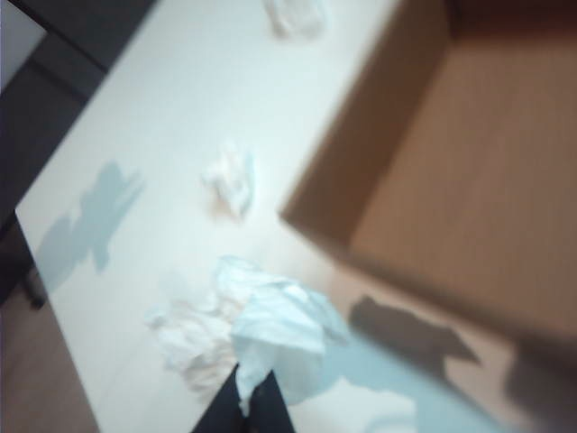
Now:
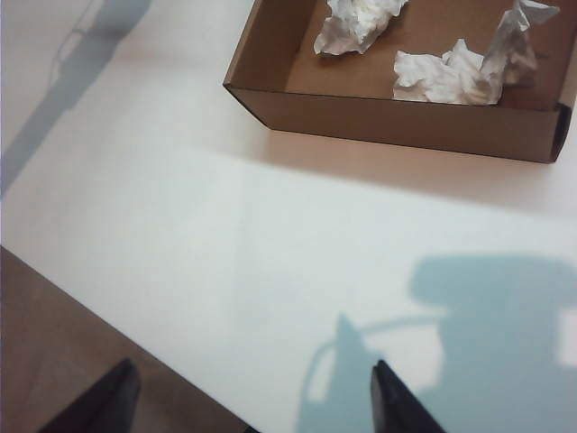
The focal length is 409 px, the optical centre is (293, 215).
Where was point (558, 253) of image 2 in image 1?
out of view
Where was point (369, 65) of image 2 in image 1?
[467, 213]
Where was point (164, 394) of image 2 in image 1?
out of view
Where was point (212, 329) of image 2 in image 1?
out of view
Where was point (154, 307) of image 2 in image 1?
out of view
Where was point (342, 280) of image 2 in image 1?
out of view
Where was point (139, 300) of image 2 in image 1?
out of view
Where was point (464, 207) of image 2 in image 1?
out of view
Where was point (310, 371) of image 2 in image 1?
out of view
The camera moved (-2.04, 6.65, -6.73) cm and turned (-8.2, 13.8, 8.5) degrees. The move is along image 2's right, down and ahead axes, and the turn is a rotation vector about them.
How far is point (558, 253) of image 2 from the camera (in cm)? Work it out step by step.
Same point in image 1: out of view, so can't triangulate
Estimated depth ≈ 22.1 cm
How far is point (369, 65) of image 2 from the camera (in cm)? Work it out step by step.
Same point in image 1: (467, 213)
Lens distortion: small
Without the rotation = (467, 213) rotated by (8.2, -13.8, -8.5) degrees = (355, 139)
Shift in y = 139 − 65 = 74 px
Pixels from centre = 139 − 215 = -76 px
Depth = (focal length × move down − pixels from centre × move ahead) ÷ shift = (409 × 6.65 − (-76) × (-6.73)) ÷ 74 = (2719.85 − 511.48) ÷ 74 = 2208.37 ÷ 74 = 29.8 cm
